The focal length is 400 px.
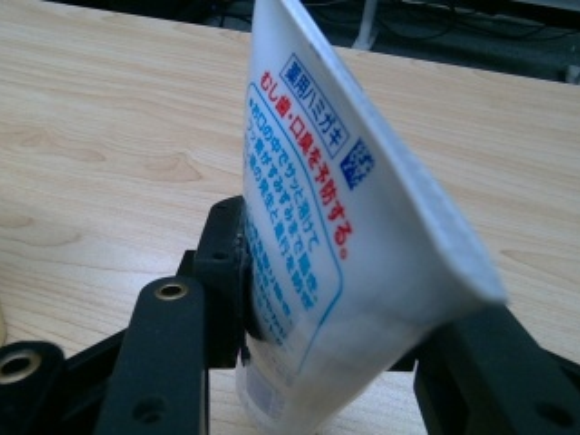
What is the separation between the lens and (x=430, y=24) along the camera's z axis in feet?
5.389

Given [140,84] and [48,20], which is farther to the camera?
[48,20]

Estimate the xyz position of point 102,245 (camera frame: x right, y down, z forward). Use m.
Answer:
(-0.102, 0.015, 0.207)

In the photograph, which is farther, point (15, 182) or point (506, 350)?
point (15, 182)

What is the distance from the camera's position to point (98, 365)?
6.6cm

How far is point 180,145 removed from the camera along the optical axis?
0.256 m

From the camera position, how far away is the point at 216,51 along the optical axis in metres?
0.327

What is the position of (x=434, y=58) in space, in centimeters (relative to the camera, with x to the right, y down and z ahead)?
(53.2, -58.9, 149.3)

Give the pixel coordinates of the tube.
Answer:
[334, 225]

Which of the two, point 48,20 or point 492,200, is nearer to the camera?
point 492,200

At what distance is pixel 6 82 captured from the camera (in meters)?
0.295

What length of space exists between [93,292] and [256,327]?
0.138m

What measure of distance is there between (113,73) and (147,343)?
0.999 feet

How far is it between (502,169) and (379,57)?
14.0 centimetres

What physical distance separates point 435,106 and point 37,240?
0.272 metres

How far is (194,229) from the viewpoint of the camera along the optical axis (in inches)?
8.48

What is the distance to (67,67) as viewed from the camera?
30.8 cm

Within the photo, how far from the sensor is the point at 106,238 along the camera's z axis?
209mm
